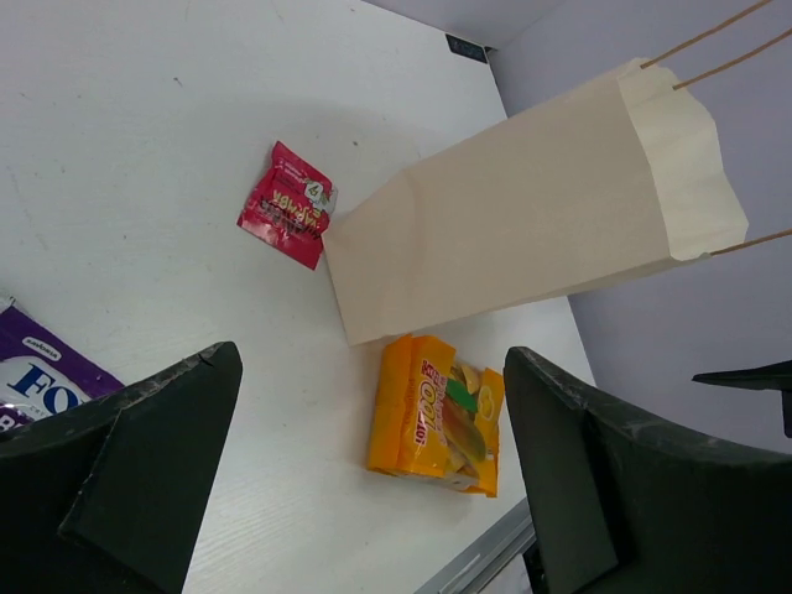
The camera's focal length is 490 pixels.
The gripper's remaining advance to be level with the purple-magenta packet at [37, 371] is 0.073 meters.
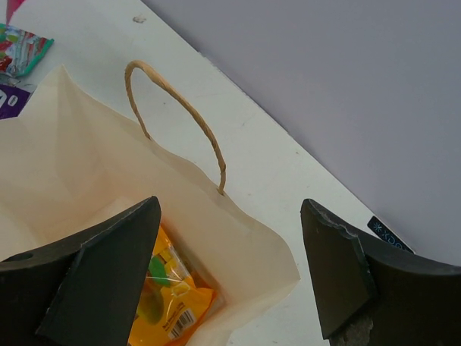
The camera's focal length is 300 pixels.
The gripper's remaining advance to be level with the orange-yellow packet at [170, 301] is 0.036 meters.
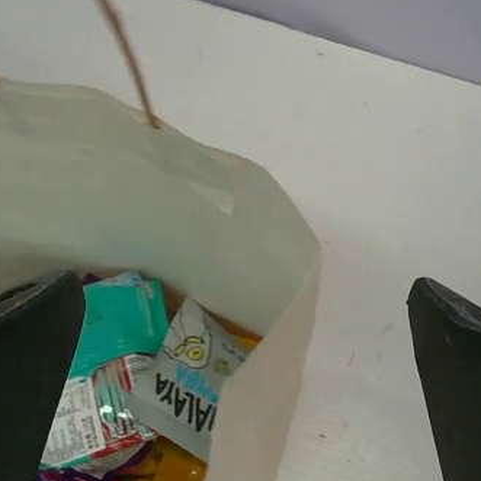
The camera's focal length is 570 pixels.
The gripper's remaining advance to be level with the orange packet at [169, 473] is 0.036 meters.
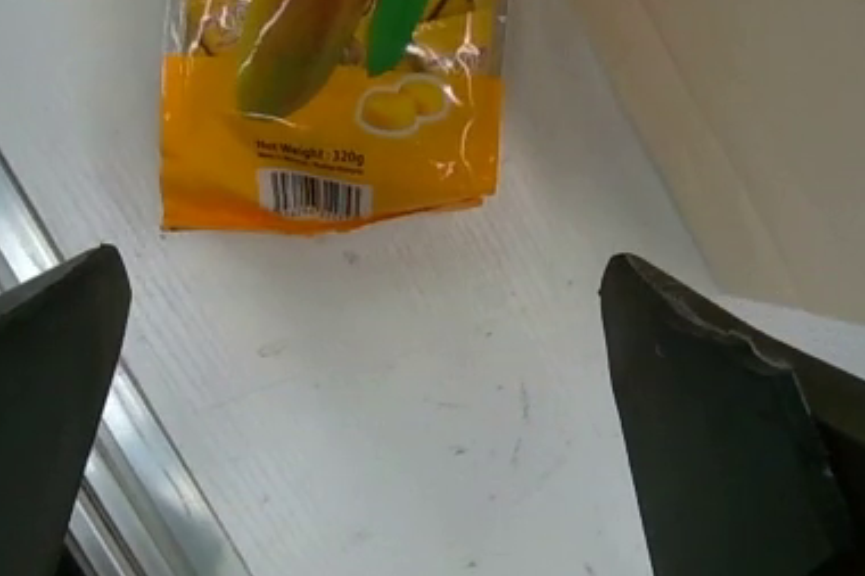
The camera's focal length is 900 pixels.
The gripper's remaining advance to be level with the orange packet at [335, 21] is 0.172 meters.
